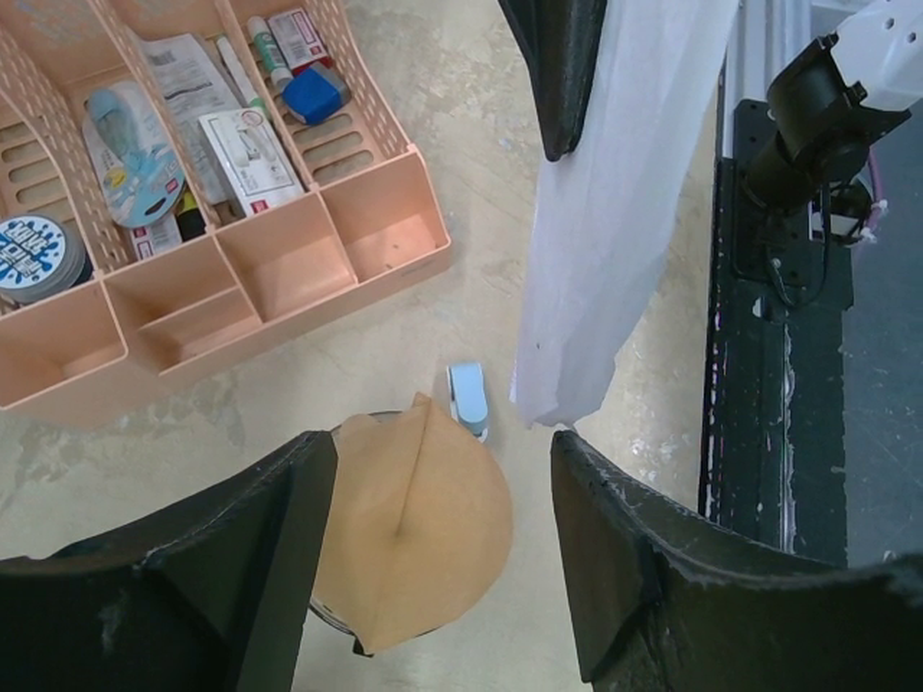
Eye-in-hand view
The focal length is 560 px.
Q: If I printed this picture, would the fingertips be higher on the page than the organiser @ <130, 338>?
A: No.
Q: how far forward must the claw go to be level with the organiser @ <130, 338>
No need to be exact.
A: 7 inches.
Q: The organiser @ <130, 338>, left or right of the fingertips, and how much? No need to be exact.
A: From here, 9 inches to the left.
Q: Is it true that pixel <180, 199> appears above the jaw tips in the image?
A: Yes.
